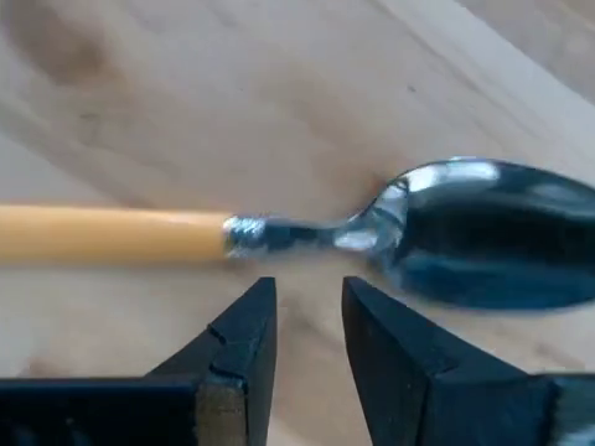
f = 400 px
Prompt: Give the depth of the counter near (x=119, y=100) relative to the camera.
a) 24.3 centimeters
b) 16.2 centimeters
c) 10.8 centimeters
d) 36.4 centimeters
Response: c

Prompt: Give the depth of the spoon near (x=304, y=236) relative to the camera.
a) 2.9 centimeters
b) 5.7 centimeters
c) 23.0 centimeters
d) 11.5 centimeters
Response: d

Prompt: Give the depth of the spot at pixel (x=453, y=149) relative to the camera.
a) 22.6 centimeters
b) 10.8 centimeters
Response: b

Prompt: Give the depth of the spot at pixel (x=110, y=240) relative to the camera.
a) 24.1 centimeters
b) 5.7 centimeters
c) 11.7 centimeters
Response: c

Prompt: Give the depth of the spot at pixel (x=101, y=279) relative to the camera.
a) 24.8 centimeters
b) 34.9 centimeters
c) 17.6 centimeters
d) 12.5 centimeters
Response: d

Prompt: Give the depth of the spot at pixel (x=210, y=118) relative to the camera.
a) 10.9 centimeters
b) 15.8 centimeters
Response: a

